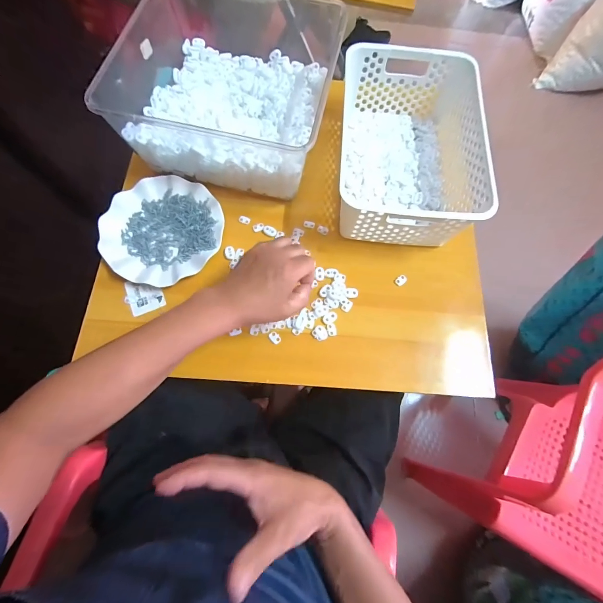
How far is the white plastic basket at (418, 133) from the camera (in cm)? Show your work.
Endpoints: (418, 48), (418, 246)
Real size: about 32.1 cm
Apparent size = 246 - 48 = 198 px
Focal length: about 310 px
Depth = focal length * real size / apparent size = 310 * 32.1 / 198 = 50.3 cm
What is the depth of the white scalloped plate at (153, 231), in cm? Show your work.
Endpoints: (97, 226), (224, 226)
Real size: about 20.0 cm
Apparent size = 224 - 97 = 127 px
Depth = focal length * real size / apparent size = 310 * 20.0 / 127 = 48.8 cm
